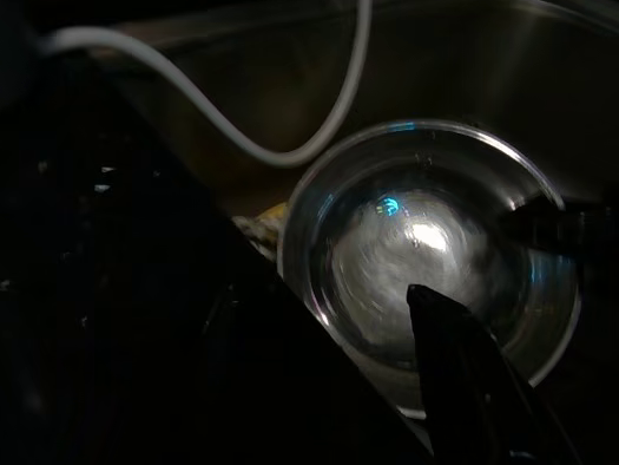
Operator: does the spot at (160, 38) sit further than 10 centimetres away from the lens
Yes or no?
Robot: Yes.
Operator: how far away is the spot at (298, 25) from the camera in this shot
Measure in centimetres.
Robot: Roughly 40.3 centimetres.
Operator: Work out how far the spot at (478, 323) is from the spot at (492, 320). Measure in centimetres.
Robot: My estimate is 17.6 centimetres.
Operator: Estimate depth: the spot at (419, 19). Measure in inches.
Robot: Roughly 19.3 inches from the viewpoint.
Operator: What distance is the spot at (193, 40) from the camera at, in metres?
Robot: Around 0.343 metres.
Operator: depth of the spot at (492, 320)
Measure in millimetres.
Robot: 252 millimetres or so.
